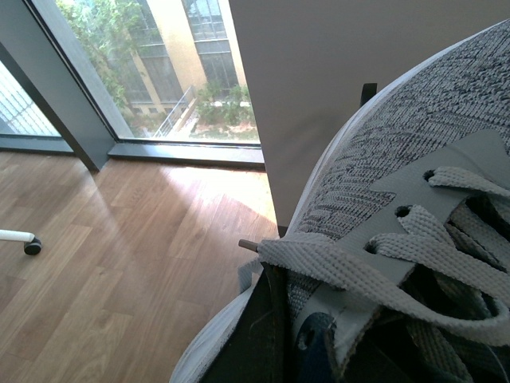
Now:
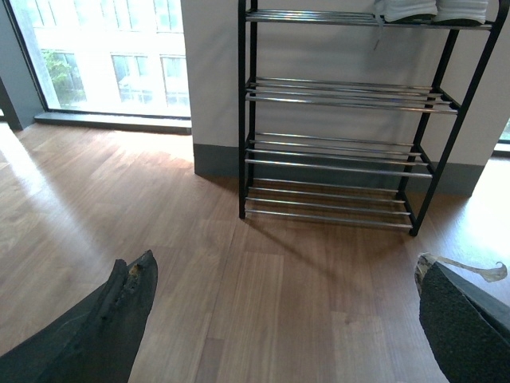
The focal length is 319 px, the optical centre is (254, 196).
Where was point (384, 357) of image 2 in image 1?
hidden
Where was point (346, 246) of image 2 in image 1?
hidden
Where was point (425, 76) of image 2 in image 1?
out of view
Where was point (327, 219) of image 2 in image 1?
hidden
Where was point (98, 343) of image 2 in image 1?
on the gripper
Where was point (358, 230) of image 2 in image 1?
hidden
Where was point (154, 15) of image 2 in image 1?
out of view
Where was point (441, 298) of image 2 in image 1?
on the gripper
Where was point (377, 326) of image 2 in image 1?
hidden
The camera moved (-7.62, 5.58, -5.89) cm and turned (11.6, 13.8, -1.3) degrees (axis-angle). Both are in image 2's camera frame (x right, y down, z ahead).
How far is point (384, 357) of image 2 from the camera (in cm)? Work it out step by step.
In image 1: hidden, so can't triangulate
Depth by eye ≈ 58.9 cm
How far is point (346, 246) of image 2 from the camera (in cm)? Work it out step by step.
In image 1: hidden, so can't triangulate
Depth by eye ≈ 82.0 cm
